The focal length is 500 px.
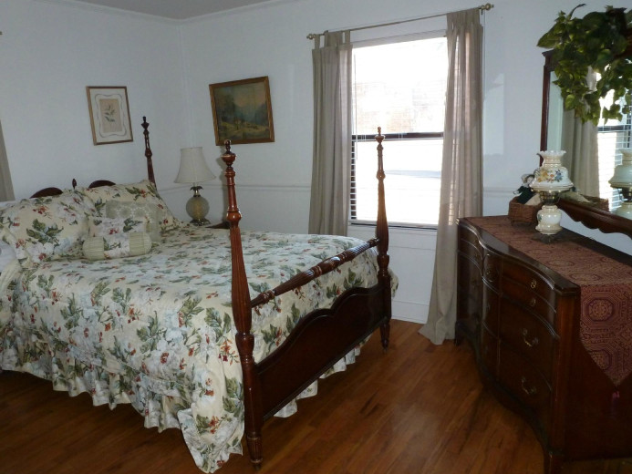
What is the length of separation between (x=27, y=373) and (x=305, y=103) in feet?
9.30

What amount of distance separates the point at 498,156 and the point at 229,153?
7.06 ft

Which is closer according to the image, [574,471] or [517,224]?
[574,471]

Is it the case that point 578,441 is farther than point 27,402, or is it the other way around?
point 27,402

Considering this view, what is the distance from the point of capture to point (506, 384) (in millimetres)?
2531

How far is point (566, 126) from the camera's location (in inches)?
110

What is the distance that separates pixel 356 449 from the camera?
243 cm

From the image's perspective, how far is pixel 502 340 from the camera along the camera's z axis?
254cm

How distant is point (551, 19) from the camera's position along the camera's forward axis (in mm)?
3150

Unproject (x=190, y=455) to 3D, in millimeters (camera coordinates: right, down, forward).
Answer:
(-609, 1055, 2418)

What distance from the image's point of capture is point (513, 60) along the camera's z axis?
10.9 ft

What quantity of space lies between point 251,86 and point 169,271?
2.21m

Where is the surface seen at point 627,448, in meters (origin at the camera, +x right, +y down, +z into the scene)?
(1.29, 0.87, 2.10)

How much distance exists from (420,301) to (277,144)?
1.80m

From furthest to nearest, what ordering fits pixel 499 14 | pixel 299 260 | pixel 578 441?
pixel 499 14 > pixel 299 260 > pixel 578 441

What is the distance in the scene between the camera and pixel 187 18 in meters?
4.55

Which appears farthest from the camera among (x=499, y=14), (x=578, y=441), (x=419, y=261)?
(x=419, y=261)

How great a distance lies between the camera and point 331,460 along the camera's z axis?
2359mm

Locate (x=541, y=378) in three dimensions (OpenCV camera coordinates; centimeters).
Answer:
(97, 61, 219)

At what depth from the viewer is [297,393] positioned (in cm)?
252

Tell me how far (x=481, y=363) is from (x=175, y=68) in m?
3.69

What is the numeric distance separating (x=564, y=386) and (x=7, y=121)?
3663mm

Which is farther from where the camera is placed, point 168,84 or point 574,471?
point 168,84
